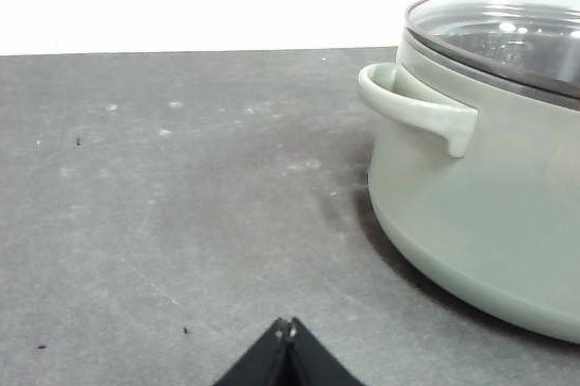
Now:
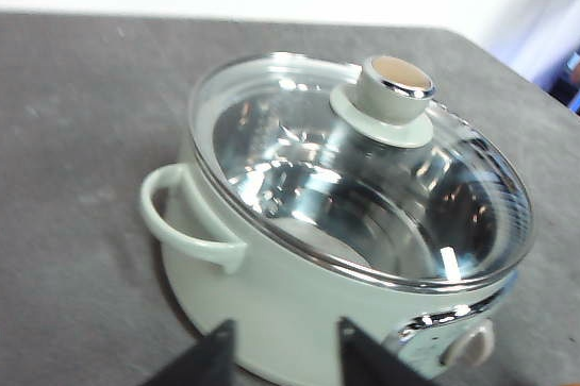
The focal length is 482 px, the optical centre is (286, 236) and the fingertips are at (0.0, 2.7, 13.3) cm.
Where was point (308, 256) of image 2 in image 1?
[566, 101]
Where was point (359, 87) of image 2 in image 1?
out of view
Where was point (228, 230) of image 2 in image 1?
[454, 101]
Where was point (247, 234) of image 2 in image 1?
[478, 98]
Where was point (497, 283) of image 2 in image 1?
out of view
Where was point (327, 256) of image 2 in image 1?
out of view
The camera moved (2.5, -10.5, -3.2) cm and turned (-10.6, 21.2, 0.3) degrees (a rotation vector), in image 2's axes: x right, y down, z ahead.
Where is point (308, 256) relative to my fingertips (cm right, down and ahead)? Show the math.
Match in image 1: (566, 101)
Lens distortion: small
With the camera's turn undone = (566, 101) rotated by (10.6, -21.2, -0.3) degrees = (371, 22)
Parallax in y = 22 - 256 = -234 px
Pixels from centre = 22 - 236 = -214 px
Depth = (focal length * move down - pixels from centre * move ahead) / parallax = (482 * (-10.5) - (-214) * (-3.2)) / (-234) = (-5061 - 684.8) / (-234) = -5745.8 / (-234) = 24.6 cm
Right of the camera = (x - centre x) * depth / focal length = (308 - 286) * 24.6 / 482 = 1.1 cm
Down from the camera = (y - centre y) * depth / focal length = (256 - 236) * 24.6 / 482 = 1.0 cm
From the fingertips = (right, down, depth) - fingertips = (1.1, 1.0, 24.6) - (0.0, 2.7, 13.3) = (1.1, -1.7, 11.3) cm
Between the fingers? no
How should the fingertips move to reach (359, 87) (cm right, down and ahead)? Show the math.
Match in image 1: out of view, so can't triangulate
Depth ≈ 28.9 cm
Right of the camera = (x - centre x) * depth / focal length = (359 - 286) * 28.9 / 482 = 4.4 cm
Down from the camera = (y - centre y) * depth / focal length = (87 - 236) * 28.9 / 482 = -8.9 cm
From the fingertips = (right, down, depth) - fingertips = (4.4, -8.9, 28.9) - (0.0, 2.7, 13.3) = (4.4, -11.6, 15.6) cm
Between the fingers? no
